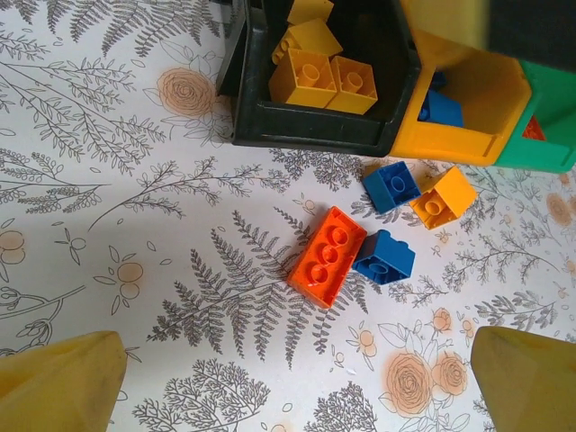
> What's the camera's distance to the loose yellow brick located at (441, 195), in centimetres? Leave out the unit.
26.9
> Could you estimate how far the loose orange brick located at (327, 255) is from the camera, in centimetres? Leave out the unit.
23.7
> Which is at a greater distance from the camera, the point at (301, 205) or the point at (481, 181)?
point at (481, 181)
